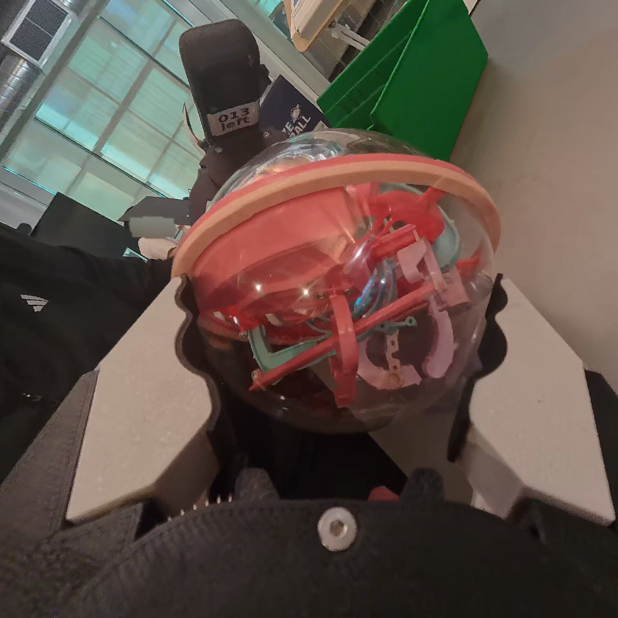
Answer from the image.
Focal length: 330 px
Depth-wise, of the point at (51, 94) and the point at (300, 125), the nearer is the point at (300, 125).
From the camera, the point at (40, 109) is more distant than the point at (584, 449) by 4.517 m.
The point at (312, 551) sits 0.048 m from the camera.
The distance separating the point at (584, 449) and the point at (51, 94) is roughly 6.255 m.
